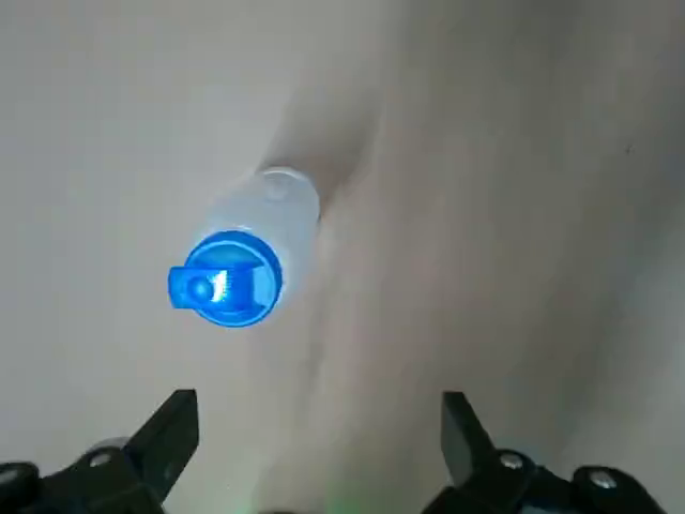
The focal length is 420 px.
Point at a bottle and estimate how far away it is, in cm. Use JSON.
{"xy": [250, 259], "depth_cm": 25.8}
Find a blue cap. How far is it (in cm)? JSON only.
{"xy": [229, 281], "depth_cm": 25.5}
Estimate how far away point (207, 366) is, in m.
0.560
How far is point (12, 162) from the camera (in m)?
0.467
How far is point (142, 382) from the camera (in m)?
0.566
